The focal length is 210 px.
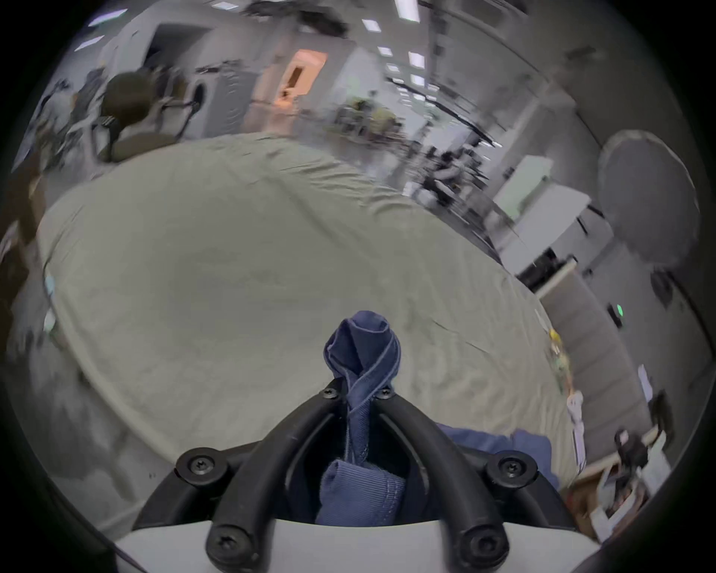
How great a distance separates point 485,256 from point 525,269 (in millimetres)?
2207

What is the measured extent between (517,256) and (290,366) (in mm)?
3536

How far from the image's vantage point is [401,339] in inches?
13.57

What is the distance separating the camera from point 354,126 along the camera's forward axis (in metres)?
4.462

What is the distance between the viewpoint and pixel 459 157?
317.6 centimetres

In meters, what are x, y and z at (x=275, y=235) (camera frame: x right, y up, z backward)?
(-0.161, 0.100, -0.384)

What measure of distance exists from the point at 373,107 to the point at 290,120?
90.23 inches

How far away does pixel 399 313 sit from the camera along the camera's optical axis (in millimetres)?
383

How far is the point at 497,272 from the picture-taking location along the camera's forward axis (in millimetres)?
854

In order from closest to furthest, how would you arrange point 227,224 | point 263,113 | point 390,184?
point 227,224, point 390,184, point 263,113

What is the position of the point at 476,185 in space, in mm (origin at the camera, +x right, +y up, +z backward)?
(2273, 1959, -3383)

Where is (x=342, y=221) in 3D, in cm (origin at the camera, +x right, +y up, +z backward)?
(-4.0, 16.6, -51.4)

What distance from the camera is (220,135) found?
1.569 m

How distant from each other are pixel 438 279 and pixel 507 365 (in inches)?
11.60

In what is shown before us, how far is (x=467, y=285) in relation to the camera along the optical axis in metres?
0.597

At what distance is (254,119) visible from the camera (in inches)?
122.12

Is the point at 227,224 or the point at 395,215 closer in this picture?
the point at 227,224

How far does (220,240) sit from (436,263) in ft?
1.779

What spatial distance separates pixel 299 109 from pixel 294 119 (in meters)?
1.172

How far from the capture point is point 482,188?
11.018ft

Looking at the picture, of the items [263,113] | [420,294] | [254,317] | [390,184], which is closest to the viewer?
[254,317]

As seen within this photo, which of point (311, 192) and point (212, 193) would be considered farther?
point (311, 192)

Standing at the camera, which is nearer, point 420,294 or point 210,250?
point 210,250
